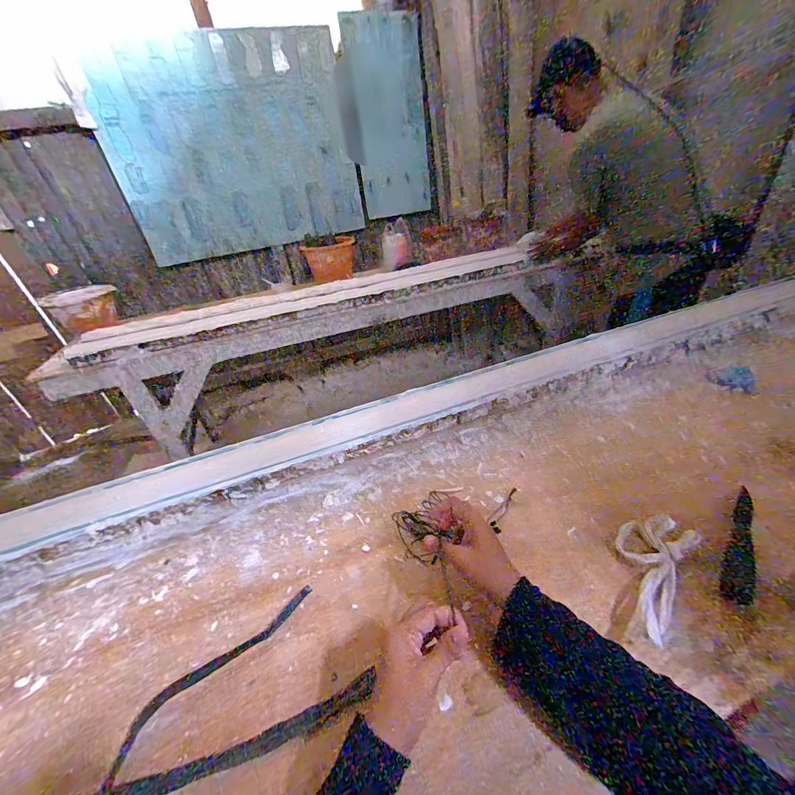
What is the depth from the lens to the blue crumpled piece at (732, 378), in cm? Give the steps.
Edges: (708, 374), (757, 382)
Physical size across the line of sight ≈ 9.5 cm
Apparent size = √((757 − 708)² + (382 − 374)²) = 50 px
Focal length ≈ 350 px
Depth = focal length × physical size ÷ apparent size = 350 × 9.5 ÷ 50 = 66.5 cm
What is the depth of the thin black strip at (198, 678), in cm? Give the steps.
Edges: (99, 787), (306, 586)
Physical size across the line of sight ≈ 30.5 cm
Apparent size = √((306 − 99)² + (787 − 586)²) = 289 px
Depth = focal length × physical size ÷ apparent size = 350 × 30.5 ÷ 289 = 36.9 cm
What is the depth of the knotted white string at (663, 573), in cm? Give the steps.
Edges: (696, 530), (656, 646)
Physical size across the line of sight ≈ 14.6 cm
Apparent size = √((696 − 656)² + (646 − 530)²) = 123 px
Depth = focal length × physical size ÷ apparent size = 350 × 14.6 ÷ 123 = 41.5 cm
